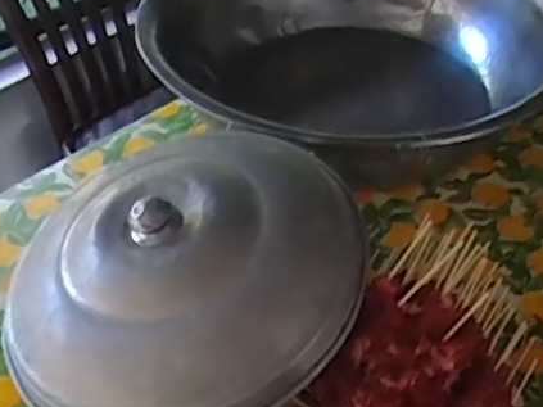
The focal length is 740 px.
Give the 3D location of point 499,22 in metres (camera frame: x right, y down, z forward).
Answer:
(0.363, -0.286, 1.194)

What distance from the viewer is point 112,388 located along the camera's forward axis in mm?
633

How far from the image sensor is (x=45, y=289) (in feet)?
2.326

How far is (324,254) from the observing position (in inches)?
26.10

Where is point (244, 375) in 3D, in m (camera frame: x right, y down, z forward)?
(-0.023, 0.148, 0.631)

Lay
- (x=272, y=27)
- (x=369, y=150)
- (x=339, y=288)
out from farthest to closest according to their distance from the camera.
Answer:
(x=272, y=27) → (x=369, y=150) → (x=339, y=288)

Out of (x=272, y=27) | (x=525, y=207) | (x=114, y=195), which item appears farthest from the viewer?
(x=272, y=27)

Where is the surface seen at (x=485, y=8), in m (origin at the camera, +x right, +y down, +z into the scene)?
(0.345, -0.311, 1.208)

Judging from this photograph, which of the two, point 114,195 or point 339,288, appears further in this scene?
point 114,195

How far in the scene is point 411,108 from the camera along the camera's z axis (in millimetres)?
1199

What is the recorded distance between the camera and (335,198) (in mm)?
739

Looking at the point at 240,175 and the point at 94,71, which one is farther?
the point at 94,71

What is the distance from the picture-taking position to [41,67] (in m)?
1.597

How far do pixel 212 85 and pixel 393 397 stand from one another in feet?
2.311

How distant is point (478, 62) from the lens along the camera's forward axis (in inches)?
47.12

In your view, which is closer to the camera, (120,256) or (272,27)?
(120,256)

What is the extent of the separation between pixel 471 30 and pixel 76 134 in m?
0.920

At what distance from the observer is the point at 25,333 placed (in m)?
0.697

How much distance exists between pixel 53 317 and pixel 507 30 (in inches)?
33.61

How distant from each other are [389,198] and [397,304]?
1.138ft

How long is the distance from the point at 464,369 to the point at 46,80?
1201mm

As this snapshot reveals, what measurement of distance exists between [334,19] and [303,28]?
0.189 ft

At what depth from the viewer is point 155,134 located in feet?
3.730
